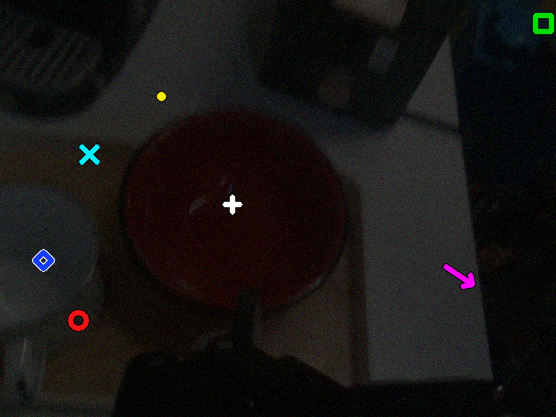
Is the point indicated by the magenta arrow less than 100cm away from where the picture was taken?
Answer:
Yes
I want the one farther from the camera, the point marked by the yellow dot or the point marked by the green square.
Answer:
point marked by the green square
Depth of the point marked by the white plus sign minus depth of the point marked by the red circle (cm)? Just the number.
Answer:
8.5
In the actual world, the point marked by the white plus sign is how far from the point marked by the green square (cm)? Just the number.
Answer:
81.8
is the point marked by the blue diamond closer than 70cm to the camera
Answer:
Yes
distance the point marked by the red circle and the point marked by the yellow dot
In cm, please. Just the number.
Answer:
21.7
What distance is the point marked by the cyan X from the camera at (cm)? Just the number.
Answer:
41.7
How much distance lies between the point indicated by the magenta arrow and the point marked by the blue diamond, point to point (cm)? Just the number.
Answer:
32.3
